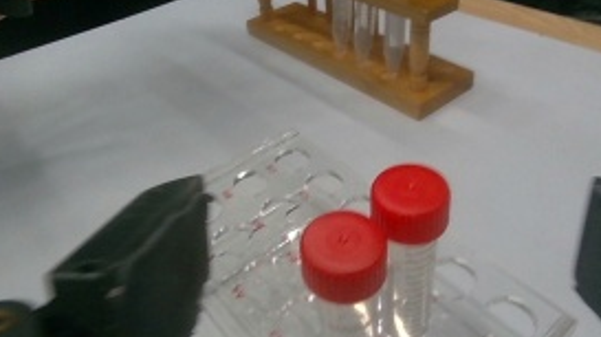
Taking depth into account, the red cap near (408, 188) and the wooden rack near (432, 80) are 27 cm apart.
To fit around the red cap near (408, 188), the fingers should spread 2 cm.
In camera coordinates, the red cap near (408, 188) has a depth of 12 cm.
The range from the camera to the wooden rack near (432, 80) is 38 cm.
